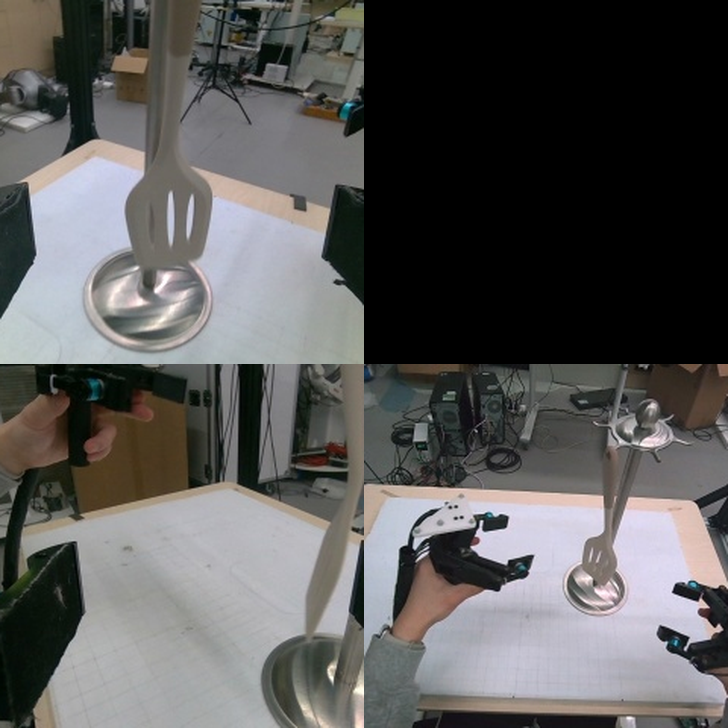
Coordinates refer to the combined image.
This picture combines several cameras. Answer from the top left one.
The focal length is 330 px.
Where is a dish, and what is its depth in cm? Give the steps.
Position in the image: (147, 303)
Opposite edges: (83, 290), (208, 316)
Size in pixels = √((208 - 83)² + (316 - 290)²) = 128 px
Physical size ≈ 14.3 cm
Distance from the camera = focal length × physical size / size in pixels = 330 × 14.3 / 128 = 36.9 cm
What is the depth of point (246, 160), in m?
2.035
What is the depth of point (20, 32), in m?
2.892
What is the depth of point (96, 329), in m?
0.343
